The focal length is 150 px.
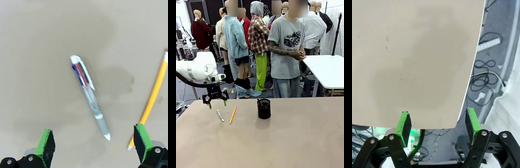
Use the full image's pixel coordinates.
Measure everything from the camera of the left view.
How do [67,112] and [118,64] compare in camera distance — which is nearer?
[118,64]

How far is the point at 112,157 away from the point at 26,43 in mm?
243

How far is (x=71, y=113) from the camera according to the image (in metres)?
0.215

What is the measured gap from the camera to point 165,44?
17.5 centimetres

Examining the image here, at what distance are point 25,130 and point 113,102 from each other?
0.500ft

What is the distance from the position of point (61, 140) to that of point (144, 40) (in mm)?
199

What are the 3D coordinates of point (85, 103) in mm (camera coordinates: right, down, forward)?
(2, 27, 208)

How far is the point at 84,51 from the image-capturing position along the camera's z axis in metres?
0.180

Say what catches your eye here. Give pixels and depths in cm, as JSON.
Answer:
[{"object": "pencil", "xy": [152, 96], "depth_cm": 19.9}, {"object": "pen", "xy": [89, 97], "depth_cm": 19.7}]

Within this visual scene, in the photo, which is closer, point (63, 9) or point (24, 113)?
point (63, 9)

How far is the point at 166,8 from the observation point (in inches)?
6.12

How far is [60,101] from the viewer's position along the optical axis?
0.207 m

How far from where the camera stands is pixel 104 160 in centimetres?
25.8

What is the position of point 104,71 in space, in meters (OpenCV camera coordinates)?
(0.026, -0.016, 0.190)

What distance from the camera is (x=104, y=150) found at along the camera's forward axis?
0.246m

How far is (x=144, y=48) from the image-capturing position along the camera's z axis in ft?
0.583

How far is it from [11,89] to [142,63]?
187mm

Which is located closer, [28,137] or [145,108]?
[145,108]
